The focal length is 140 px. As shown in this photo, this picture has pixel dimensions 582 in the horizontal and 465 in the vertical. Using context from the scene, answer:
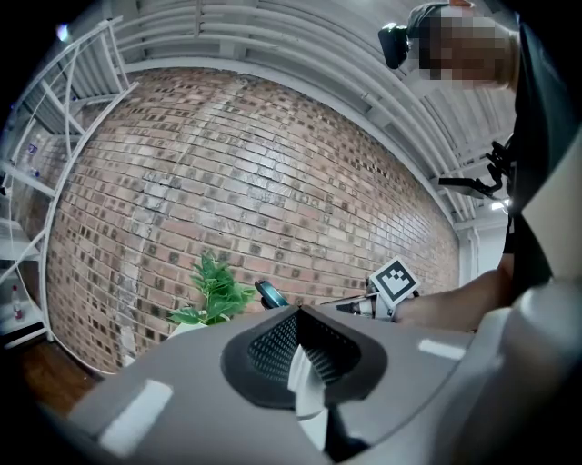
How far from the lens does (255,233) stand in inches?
22.52

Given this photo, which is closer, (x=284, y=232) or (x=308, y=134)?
(x=284, y=232)

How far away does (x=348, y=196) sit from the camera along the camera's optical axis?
0.78 metres

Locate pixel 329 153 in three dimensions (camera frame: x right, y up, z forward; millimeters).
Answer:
(233, 519, 787)

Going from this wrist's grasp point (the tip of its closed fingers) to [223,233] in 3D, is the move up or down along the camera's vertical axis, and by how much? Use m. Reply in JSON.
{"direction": "up", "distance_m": 0.054}

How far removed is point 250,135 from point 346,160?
2.063ft

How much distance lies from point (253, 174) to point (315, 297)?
655mm

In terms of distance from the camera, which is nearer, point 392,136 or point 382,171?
point 382,171

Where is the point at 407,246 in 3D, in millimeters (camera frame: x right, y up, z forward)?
(968, -106, 961)

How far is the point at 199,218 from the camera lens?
0.50 meters

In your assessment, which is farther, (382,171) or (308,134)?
(382,171)

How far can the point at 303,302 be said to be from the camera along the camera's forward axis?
0.60 m

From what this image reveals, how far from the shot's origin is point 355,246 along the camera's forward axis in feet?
2.44

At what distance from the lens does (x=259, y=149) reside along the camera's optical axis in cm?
63.1

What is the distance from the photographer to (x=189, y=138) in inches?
20.12

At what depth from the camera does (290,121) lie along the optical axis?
727mm

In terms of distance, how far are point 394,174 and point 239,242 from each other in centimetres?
138.8

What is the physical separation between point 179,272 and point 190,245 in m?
0.12

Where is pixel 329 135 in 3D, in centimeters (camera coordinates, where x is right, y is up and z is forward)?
(25.4, 68.5, 81.8)

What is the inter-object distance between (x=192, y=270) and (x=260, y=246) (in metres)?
0.30

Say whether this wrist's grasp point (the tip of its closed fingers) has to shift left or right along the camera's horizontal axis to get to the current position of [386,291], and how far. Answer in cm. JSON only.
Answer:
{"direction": "right", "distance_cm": 14.4}

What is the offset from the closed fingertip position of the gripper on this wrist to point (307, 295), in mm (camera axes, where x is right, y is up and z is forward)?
(61, -236, 501)

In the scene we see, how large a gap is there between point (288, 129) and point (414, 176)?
1.56m

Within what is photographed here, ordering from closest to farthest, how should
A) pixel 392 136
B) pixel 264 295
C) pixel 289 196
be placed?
pixel 264 295, pixel 289 196, pixel 392 136

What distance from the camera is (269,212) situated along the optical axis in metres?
0.60

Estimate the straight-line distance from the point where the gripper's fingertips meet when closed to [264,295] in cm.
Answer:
10.8

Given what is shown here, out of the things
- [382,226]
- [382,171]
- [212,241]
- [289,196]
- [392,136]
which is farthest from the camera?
[392,136]
